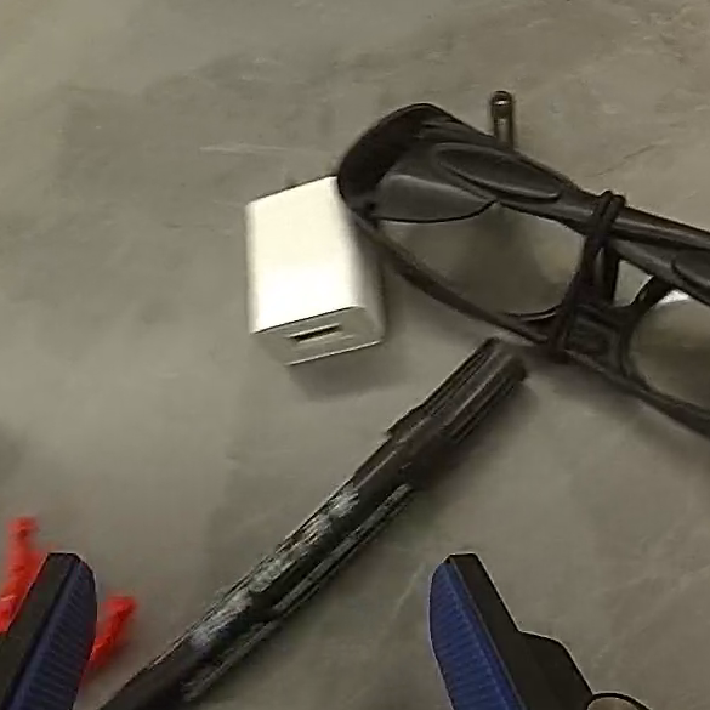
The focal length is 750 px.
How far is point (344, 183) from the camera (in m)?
0.186
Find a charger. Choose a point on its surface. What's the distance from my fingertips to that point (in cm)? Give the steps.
Where the fingertips would meet: pixel (266, 582), depth ~ 12.9 cm
Charger: pixel (311, 283), depth ~ 18.5 cm
Forward = object depth - fingertip depth = 18.5 - 12.9 = 5.6 cm
Right of the fingertips ~ 1.2 cm
Down from the fingertips ~ -6.0 cm
Distance = sqrt(forward**2 + right**2 + down**2) = sqrt(5.6**2 + 1.2**2 + (-6.0)**2) = 8.3 cm
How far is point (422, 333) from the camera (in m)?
0.189
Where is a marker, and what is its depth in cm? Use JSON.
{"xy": [323, 544], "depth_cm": 16.4}
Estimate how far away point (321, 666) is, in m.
0.164
